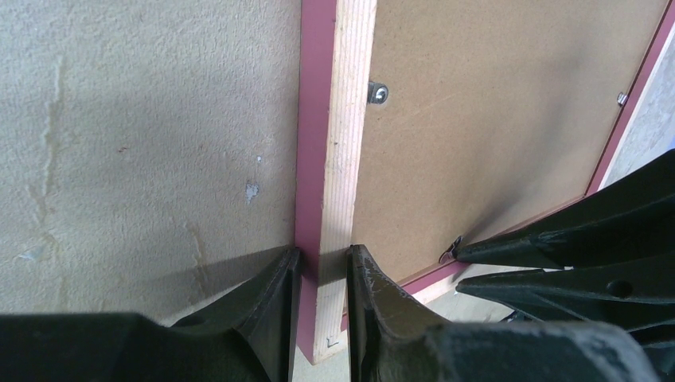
the brown backing board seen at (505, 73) depth along approach from the gripper tips: 8.5 cm
lateral correction for the brown backing board: 9.3 cm to the right
